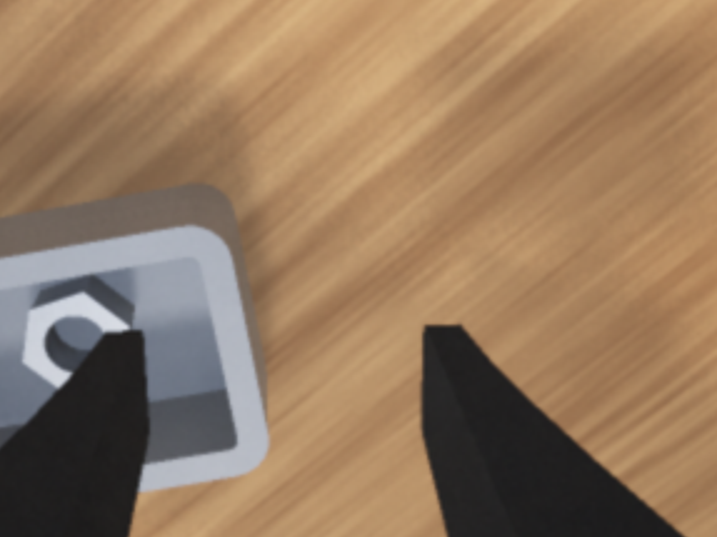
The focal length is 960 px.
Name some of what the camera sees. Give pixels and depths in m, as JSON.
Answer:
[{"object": "nut", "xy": [71, 300], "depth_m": 0.242}]

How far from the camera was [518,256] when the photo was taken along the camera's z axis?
268 mm

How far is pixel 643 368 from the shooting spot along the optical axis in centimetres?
28.5

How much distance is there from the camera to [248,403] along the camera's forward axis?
0.24 metres

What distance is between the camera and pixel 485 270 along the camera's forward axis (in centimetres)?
26.9

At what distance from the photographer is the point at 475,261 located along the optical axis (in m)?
0.27
